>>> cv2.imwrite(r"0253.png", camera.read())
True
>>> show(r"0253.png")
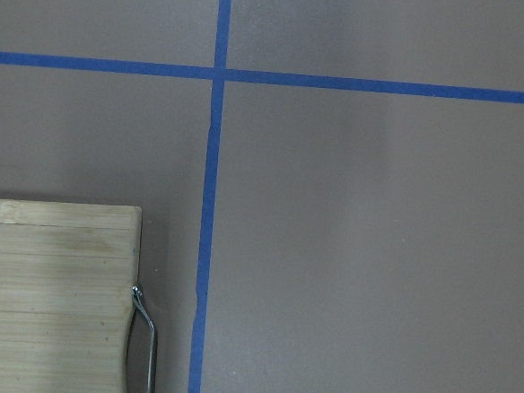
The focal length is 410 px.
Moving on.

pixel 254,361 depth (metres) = 0.347
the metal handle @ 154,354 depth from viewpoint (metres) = 0.341
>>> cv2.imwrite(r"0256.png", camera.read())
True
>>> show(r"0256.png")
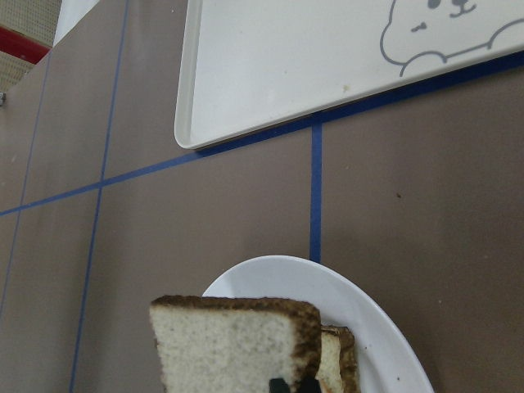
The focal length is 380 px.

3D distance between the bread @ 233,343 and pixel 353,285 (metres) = 0.098
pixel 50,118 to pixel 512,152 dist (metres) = 0.888
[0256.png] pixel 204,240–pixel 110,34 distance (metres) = 0.502
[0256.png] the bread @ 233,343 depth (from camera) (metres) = 0.154
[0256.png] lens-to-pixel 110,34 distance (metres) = 0.688
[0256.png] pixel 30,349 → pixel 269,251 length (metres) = 0.566
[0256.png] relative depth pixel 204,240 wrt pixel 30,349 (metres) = -0.263
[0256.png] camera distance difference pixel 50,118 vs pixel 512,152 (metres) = 0.622
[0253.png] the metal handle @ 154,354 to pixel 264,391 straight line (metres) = 0.096
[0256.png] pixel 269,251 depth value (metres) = 0.326
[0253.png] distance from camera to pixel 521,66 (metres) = 0.364
